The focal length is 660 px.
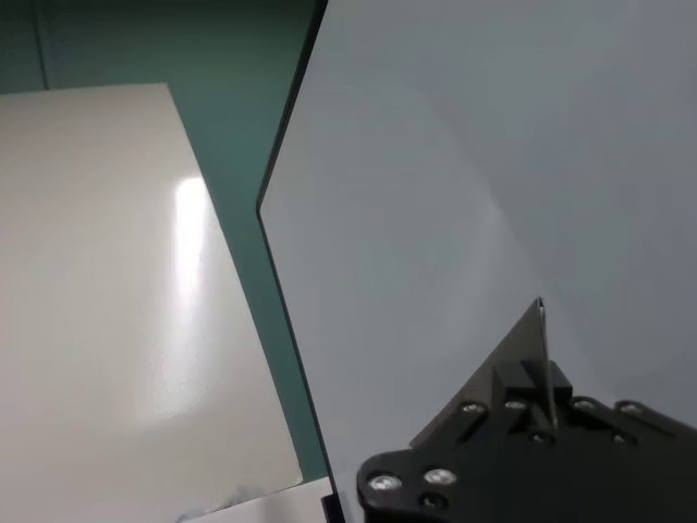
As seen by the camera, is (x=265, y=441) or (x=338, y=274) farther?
(x=265, y=441)

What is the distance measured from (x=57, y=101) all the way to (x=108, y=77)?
0.667 feet

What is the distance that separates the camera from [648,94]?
11.59 inches

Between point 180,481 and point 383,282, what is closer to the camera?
point 383,282

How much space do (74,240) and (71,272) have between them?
0.297 ft

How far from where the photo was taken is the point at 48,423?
118.5 centimetres

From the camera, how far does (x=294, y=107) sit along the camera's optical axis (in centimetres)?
73.0

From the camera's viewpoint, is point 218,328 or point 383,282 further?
point 218,328

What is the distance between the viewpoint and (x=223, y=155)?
187.2 centimetres

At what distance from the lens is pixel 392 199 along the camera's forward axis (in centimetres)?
53.5

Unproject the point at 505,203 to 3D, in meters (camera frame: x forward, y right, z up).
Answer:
(0.396, 0.088, 0.040)

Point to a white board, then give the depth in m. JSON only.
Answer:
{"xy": [97, 306], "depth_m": 1.357}

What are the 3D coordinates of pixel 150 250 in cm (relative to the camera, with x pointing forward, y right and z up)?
(149.4, -47.0, 4.7)

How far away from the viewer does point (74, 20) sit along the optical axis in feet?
6.460

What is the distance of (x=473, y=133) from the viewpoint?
1.376 ft

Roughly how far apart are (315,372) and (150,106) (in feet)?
4.237

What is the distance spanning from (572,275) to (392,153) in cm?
21.6

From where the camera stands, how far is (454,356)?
47.3 centimetres
